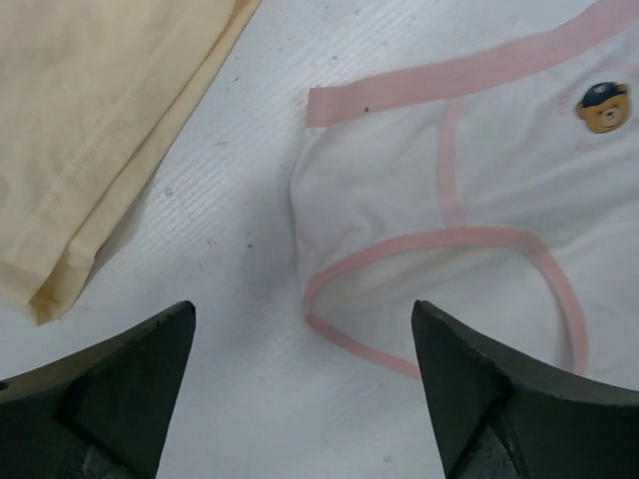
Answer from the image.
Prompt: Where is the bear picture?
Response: The bear picture is on the white fabric item with pink trim.

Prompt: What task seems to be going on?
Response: The gripper seems to be handling clothing or cloth items, perhaps to pick up or fold them.

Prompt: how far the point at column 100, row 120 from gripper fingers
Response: Roughly 116mm.

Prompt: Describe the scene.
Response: Two dark gripper fingers reach in from the bottom edge over a pale, flat surface. A white fabric item with pink trim and a small bear picture lies on the right, and a folded beige cloth lies at the upper left.

